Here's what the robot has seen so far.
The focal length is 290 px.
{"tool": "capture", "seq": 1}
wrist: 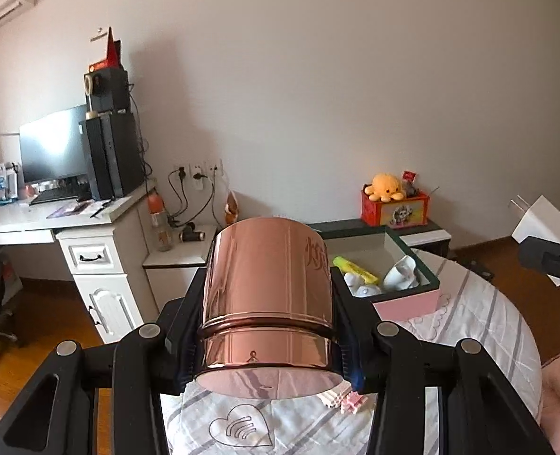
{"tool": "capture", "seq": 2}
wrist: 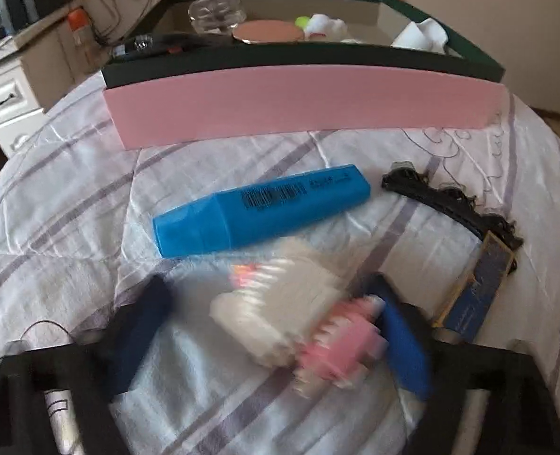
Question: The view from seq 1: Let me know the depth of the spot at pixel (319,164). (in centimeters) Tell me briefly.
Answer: Approximately 145 centimetres.

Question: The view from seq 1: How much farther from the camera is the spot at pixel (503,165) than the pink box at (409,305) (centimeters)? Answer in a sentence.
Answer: The spot at pixel (503,165) is 115 centimetres farther back.

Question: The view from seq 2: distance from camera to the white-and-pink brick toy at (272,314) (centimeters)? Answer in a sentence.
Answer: I'd say 9 centimetres.

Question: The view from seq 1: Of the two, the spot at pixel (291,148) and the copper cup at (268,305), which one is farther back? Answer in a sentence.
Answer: The spot at pixel (291,148) sits farther back.

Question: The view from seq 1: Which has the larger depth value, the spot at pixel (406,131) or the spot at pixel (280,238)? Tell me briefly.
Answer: The spot at pixel (406,131), by depth.

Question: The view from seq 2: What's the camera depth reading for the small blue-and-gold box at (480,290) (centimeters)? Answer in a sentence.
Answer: I'd estimate 10 centimetres.

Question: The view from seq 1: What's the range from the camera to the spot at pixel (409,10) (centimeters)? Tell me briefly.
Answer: 117 centimetres or so.

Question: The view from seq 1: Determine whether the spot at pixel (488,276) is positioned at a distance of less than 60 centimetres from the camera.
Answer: No

